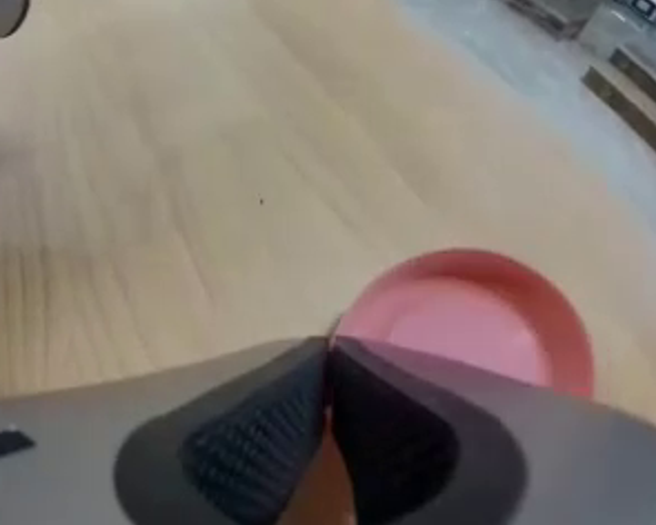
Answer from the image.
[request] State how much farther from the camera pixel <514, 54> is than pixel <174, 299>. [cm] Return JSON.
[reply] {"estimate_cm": 112.7}
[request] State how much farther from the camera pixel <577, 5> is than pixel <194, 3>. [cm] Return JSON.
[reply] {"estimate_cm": 116.9}
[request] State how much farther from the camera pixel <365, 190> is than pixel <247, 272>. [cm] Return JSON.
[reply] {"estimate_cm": 2.7}
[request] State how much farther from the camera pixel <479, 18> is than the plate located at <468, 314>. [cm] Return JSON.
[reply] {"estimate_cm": 125.4}
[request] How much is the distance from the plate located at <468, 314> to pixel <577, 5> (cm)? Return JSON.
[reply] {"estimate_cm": 249.4}
